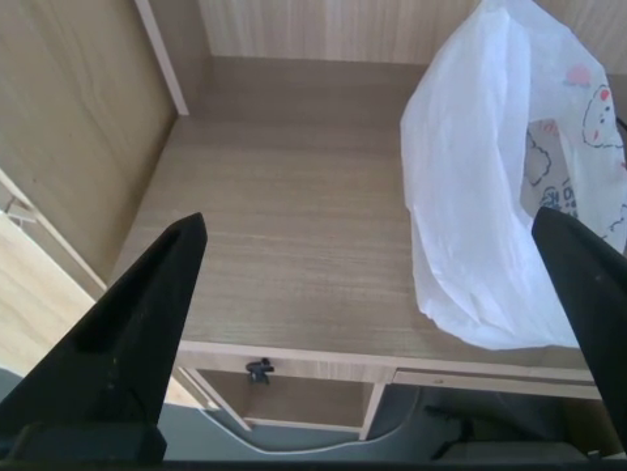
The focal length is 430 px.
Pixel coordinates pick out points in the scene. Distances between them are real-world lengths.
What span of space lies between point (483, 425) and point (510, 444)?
0.067 metres

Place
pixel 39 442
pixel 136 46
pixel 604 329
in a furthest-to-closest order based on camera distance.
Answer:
pixel 136 46, pixel 604 329, pixel 39 442

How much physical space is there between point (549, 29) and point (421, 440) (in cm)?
89.6

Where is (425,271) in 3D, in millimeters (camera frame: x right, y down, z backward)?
(109, 36, -425)

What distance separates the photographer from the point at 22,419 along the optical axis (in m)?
0.070

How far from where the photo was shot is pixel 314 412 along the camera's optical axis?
94.3cm

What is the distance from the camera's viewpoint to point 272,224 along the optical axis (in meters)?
0.508

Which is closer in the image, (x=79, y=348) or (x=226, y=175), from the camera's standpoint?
(x=79, y=348)

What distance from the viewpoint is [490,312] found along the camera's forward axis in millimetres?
355

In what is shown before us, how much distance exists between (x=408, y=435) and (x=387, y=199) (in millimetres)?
728

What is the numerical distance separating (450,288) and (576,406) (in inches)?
33.75

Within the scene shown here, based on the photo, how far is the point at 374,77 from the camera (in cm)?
66.5

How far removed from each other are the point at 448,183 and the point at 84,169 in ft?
1.223

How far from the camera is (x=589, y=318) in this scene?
0.334 ft

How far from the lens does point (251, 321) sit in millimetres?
437

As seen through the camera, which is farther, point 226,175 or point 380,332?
point 226,175

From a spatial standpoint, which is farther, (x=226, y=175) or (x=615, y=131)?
(x=226, y=175)

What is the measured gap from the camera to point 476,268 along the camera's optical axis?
13.99 inches

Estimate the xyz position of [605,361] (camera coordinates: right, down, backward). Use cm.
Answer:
(6.5, 2.8, -9.5)

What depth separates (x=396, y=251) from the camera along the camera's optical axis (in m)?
0.483

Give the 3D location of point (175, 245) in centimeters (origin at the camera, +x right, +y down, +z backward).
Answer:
(-3.6, 0.3, -11.4)

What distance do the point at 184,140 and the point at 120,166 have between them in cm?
9.5

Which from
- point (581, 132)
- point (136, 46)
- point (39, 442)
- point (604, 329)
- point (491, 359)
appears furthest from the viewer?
point (136, 46)
